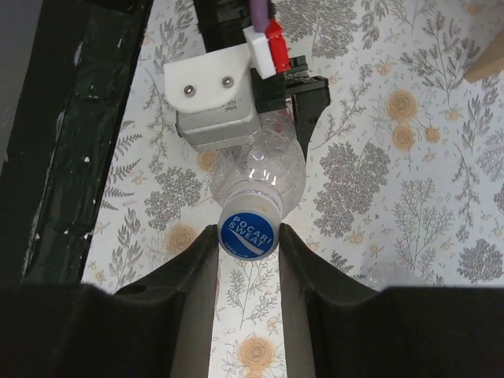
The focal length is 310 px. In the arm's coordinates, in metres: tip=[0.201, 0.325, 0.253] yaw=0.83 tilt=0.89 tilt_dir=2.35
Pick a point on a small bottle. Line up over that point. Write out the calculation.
Small bottle: pixel (257, 181)
Spot straight below the gripper: (249, 232)
Gap right in the image ≈ 0.005 m
Gap up in the image ≈ 0.025 m
Image right, in the arm's axes = (cos(yaw), sin(yaw)) = (cos(0.83), sin(0.83)) = (0.675, 0.738)
Image up, in the arm's axes = (-sin(yaw), cos(yaw)) = (-0.738, 0.675)
Move = gap right × image right + gap up × image up = 0.005 × (0.675, 0.738) + 0.025 × (-0.738, 0.675) = (-0.015, 0.021) m
Target = tip + move = (0.201, 0.325) + (-0.015, 0.021) = (0.186, 0.346) m
Length of the move = √((-0.015)² + 0.021²) = 0.026 m
Lined up before moving (within 0.02 m)? 0.026 ≥ 0.02, so no
